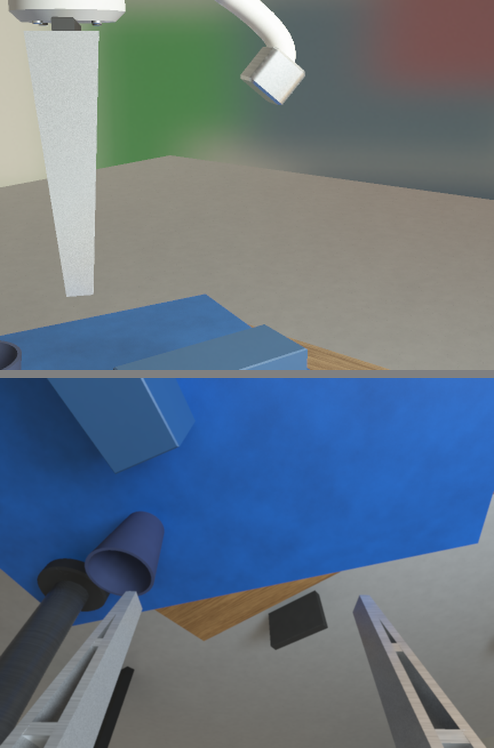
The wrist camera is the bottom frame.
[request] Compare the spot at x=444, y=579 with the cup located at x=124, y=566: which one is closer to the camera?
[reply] The cup located at x=124, y=566
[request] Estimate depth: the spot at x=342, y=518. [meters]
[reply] 0.324 m
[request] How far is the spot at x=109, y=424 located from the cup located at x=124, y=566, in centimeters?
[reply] 16.5 cm
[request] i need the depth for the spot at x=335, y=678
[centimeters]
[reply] 224.8 cm
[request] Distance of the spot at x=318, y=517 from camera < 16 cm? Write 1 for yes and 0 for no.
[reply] 0
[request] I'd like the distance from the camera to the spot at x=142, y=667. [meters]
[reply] 2.158 m
